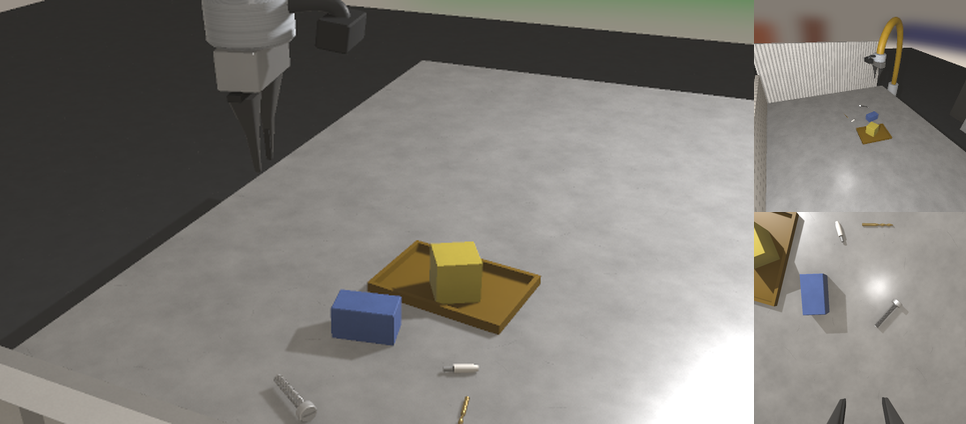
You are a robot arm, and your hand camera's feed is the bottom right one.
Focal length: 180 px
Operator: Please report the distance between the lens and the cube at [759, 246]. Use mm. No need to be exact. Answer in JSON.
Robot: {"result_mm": 275}
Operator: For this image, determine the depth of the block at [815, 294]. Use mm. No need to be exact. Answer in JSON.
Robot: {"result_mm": 301}
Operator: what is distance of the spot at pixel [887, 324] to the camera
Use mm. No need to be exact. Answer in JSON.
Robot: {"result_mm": 349}
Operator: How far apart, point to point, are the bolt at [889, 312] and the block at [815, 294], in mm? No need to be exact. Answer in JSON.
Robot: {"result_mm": 138}
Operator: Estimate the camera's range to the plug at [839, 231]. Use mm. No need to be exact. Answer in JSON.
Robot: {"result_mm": 315}
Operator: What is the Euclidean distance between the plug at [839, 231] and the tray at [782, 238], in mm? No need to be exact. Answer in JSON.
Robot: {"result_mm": 106}
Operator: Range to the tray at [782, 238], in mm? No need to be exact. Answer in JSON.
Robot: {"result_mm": 323}
